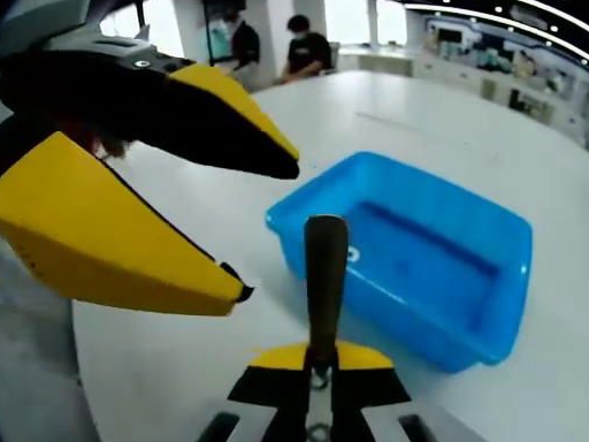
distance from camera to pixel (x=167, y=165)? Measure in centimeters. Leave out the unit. 39.9
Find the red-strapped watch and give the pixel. No red-strapped watch in this image.
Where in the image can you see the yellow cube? No yellow cube visible.
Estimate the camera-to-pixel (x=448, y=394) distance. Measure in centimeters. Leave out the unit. 10.0
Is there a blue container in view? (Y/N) Y.
